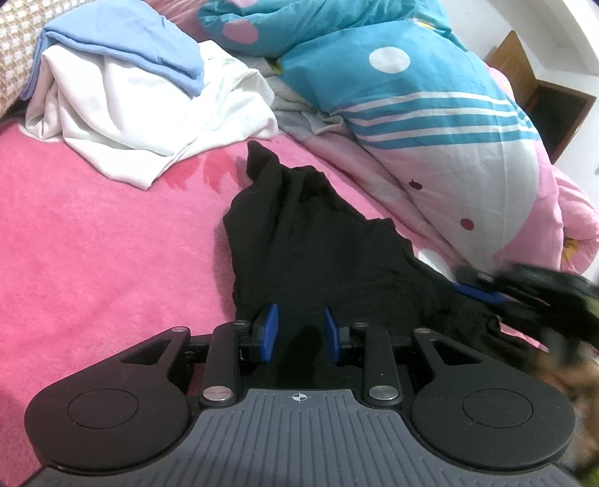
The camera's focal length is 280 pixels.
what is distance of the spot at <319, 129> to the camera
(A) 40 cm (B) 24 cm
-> A
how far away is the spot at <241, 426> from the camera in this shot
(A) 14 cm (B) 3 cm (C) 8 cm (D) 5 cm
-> D
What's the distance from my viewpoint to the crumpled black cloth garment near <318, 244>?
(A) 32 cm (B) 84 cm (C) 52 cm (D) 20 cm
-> D
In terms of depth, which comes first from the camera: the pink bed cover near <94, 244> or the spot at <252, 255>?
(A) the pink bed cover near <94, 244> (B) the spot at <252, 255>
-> A
